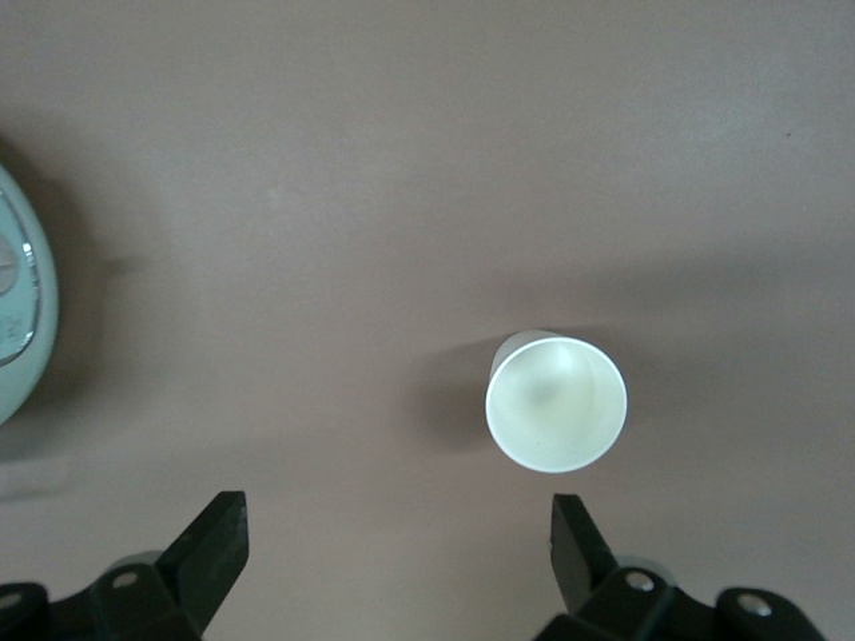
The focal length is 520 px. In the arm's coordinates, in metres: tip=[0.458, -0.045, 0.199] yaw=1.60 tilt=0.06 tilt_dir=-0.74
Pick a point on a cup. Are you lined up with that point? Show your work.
Cup: pixel (556, 393)
Spot straight below the gripper: (429, 375)
Gap right in the picture ≈ 0.091 m
Gap up in the picture ≈ -0.014 m
Picture right, in the arm's axes = (cos(yaw), sin(yaw)) = (cos(1.60), sin(1.60)) = (-0.029, 1.000)
Picture up, in the arm's axes = (-sin(yaw), cos(yaw)) = (-1.000, -0.029)
Move = gap right · picture right + gap up · picture up = 0.091 · (-0.029, 1.000) + (-0.014) · (-1.000, -0.029) = (0.011, 0.091) m
New position = tip + move = (0.458, -0.045) + (0.011, 0.091) = (0.469, 0.046) m
Distance to move = √(0.011² + 0.091²) = 0.092 m
Lined up (within 0.02 m)? 0.092 ≥ 0.02, so no
